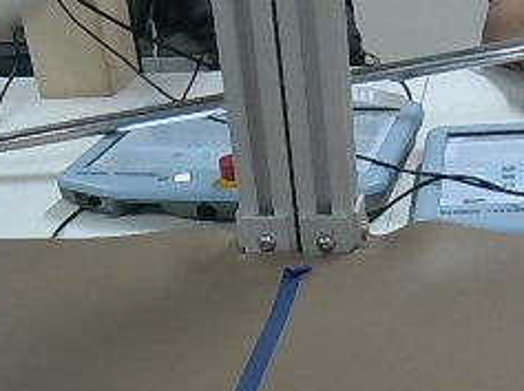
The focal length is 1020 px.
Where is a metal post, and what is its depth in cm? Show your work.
Position in the image: (277, 7)
Edges: (216, 24), (344, 14)
Apparent size = √((344 - 216)² + (24 - 14)²) = 128 px
Physical size ≈ 6.3 cm
Depth = focal length · physical size / apparent size = 1020 · 6.3 / 128 = 50.2 cm
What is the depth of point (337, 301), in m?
0.520
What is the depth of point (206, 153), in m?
0.923
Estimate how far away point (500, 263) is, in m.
0.545
